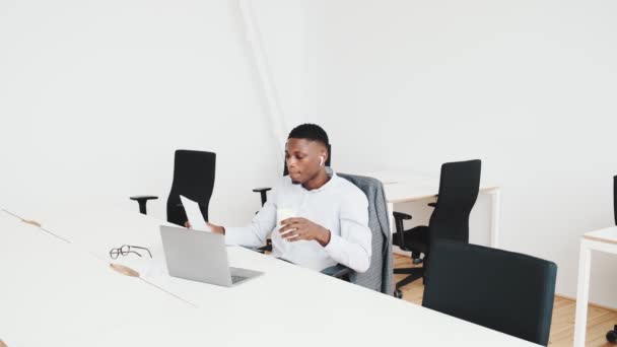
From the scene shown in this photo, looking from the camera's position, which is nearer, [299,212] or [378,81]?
[299,212]

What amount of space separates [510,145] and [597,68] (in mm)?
800

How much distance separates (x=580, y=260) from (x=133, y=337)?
86.4 inches

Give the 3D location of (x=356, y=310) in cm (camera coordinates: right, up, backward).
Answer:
(14, -40, -153)

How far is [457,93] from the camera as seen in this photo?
14.4 feet

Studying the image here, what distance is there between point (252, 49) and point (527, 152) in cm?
274

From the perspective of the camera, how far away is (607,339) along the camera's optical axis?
3121mm

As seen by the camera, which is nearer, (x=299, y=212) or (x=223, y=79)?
(x=299, y=212)

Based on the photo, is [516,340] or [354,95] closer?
[516,340]

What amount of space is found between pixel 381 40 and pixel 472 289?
377 cm

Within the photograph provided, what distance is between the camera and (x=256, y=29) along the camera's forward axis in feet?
17.1

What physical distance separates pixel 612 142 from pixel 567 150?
0.29m

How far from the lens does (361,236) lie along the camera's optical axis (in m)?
2.15

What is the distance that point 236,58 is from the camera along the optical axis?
519cm

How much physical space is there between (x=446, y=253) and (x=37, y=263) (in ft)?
4.98

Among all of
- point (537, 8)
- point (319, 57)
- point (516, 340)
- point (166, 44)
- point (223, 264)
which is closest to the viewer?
point (516, 340)

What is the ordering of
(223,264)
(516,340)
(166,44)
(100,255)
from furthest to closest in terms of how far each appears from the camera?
1. (166,44)
2. (100,255)
3. (223,264)
4. (516,340)

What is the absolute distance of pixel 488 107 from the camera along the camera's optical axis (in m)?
4.17

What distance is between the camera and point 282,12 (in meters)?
5.50

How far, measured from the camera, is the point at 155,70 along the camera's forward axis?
4.62m

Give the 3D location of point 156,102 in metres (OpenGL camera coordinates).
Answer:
(-1.33, 0.62, -4.64)

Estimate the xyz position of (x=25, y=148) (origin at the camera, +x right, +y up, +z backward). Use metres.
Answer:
(-2.10, 0.18, -3.96)

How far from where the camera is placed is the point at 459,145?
173 inches
